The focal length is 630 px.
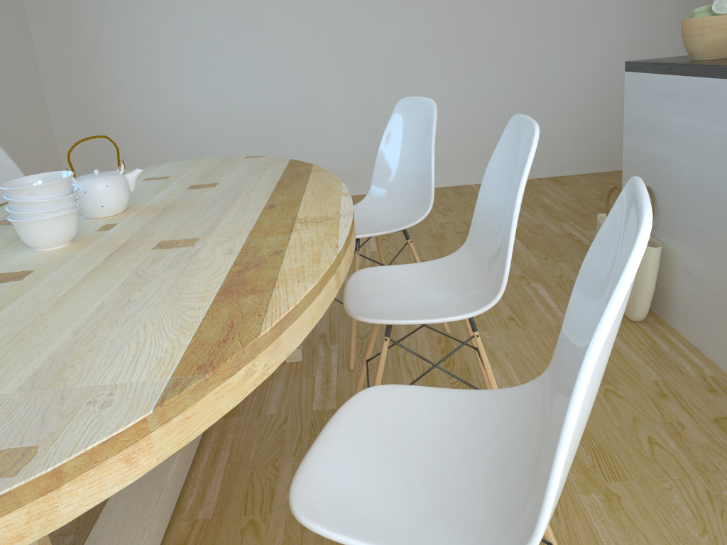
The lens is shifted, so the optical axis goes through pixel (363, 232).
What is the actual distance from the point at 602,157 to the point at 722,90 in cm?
313

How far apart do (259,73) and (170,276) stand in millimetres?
3763

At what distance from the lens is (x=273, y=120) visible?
15.6ft

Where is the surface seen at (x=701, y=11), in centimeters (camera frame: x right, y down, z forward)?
(116, -76, 216)

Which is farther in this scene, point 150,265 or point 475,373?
point 475,373

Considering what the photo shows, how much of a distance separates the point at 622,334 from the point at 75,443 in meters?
2.09

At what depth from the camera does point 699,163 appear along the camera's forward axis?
204 centimetres

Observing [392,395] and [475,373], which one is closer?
[392,395]

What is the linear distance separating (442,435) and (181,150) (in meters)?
4.16

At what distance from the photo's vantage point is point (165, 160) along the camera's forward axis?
15.9 ft

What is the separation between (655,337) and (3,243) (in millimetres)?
2096

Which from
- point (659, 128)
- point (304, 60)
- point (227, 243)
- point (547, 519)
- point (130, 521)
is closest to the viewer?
point (547, 519)

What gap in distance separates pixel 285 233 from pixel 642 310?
1.57 metres

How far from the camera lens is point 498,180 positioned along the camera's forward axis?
1.69m

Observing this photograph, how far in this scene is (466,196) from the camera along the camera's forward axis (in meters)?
4.56

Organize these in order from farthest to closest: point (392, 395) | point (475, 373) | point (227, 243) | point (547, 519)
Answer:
point (475, 373)
point (227, 243)
point (392, 395)
point (547, 519)

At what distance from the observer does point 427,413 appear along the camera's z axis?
3.68 feet

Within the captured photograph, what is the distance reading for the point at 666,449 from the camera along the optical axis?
1.67 m

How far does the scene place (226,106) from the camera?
4.73 meters

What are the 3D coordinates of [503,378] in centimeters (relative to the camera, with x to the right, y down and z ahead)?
(47, 49, 209)

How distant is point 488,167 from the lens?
5.71ft

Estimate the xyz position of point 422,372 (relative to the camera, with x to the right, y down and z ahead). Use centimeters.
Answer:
(20, 48, 218)

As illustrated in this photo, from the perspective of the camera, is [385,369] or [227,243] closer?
[227,243]
